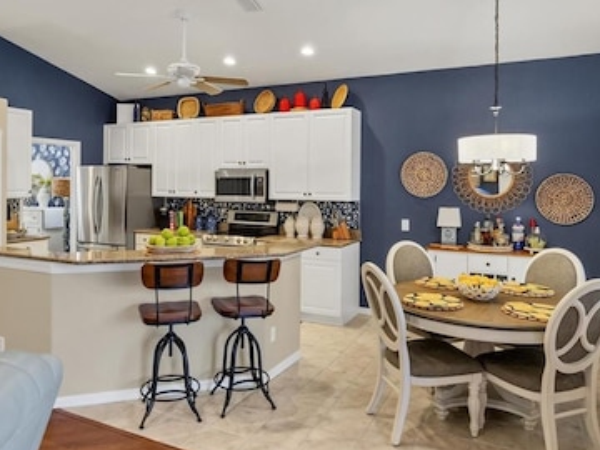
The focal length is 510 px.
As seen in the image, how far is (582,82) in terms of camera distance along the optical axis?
5.08m

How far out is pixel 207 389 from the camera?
3865mm

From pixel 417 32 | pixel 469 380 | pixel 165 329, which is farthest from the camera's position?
pixel 417 32

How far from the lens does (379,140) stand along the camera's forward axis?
5.99m

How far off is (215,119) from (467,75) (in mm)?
3065

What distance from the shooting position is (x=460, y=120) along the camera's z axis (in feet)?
18.4

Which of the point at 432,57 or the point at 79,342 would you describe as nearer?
the point at 79,342

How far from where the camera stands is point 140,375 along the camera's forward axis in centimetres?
373

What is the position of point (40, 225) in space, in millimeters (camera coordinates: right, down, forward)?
(-3955, 4, 7666)

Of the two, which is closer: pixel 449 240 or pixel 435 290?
pixel 435 290

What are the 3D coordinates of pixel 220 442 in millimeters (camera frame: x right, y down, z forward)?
(-473, 1274, 3123)

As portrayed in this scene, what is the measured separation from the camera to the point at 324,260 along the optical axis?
5686 millimetres

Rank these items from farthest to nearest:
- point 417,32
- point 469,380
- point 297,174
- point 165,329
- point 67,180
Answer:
point 67,180 > point 297,174 > point 417,32 > point 165,329 > point 469,380

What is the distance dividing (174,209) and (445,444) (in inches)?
197

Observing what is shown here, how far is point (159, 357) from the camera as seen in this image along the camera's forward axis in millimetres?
3481

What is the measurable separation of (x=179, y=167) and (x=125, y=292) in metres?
3.40

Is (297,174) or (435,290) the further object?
(297,174)

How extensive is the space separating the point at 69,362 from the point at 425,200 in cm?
394

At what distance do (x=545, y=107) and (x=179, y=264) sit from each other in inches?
161

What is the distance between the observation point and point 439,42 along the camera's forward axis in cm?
503

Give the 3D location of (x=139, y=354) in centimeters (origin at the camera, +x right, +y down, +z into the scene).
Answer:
(-116, 92, 371)

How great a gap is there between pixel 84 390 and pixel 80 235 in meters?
3.78

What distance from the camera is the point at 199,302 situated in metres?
3.86
